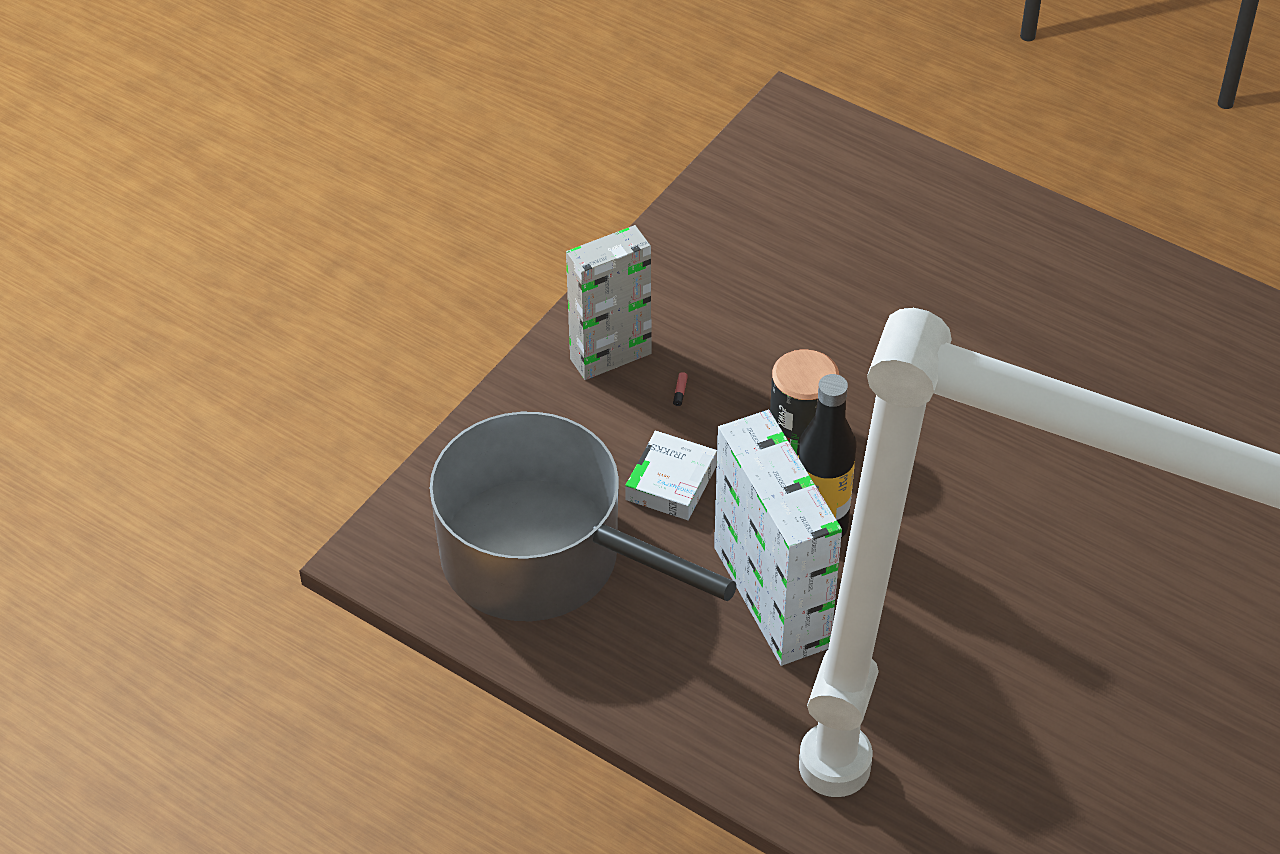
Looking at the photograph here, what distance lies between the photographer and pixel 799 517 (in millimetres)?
2392

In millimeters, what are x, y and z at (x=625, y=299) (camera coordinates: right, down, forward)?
(-16, -144, 2719)

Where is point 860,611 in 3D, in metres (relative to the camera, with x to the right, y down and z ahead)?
(0.202, 0.169, 2.197)

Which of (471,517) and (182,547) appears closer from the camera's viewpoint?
(471,517)

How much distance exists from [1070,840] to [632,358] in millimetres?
776

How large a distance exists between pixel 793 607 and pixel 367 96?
210.0 centimetres

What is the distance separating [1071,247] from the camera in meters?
2.922

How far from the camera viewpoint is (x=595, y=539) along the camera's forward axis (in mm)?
2501

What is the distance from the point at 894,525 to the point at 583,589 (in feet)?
1.780

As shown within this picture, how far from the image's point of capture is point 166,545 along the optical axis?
3640 millimetres

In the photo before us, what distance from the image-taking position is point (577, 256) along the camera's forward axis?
2.664 metres

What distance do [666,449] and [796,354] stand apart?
0.589ft

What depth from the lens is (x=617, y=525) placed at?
102.15 inches

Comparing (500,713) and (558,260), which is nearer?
(500,713)

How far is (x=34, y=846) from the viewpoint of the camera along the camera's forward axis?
130.06 inches

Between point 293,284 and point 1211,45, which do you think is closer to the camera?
point 293,284

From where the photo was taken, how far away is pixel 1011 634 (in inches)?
100.41
